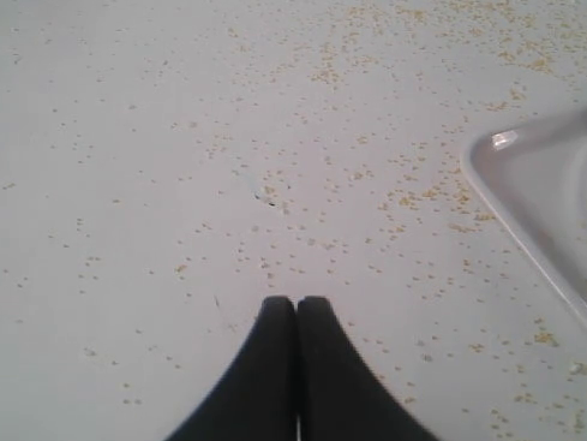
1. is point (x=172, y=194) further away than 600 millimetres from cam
no
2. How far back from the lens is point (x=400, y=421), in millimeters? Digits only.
77
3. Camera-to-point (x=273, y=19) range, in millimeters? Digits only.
469
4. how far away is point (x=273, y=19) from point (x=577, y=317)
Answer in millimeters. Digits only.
320
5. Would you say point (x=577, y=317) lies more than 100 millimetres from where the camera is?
yes
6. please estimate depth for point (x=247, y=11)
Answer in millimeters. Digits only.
481
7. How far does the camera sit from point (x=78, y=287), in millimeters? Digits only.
298
